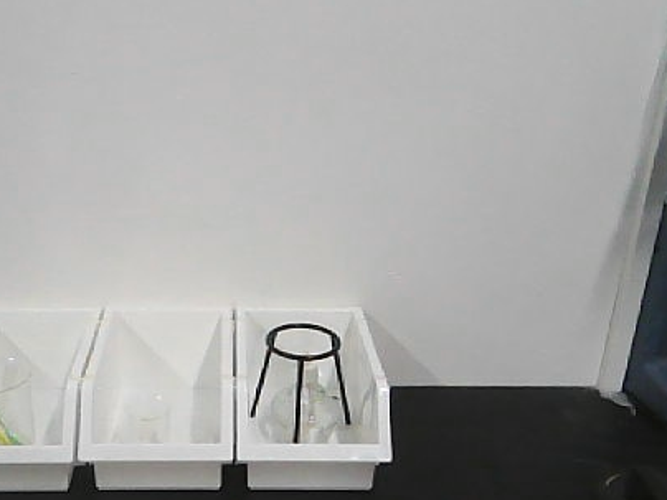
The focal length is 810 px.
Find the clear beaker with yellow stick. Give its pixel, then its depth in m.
(4, 400), 0.985 m
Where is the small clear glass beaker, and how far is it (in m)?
(149, 410), 0.969 m
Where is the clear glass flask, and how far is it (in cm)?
(321, 424), 91.1 cm
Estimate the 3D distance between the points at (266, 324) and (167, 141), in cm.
24.7
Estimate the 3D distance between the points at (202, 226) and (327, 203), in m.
0.148
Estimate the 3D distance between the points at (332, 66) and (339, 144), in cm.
8.5
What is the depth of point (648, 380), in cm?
97.1
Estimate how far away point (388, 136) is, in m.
0.907
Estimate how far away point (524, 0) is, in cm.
85.5
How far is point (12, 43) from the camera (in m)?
0.866
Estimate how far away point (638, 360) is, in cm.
99.1
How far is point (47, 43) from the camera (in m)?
0.866
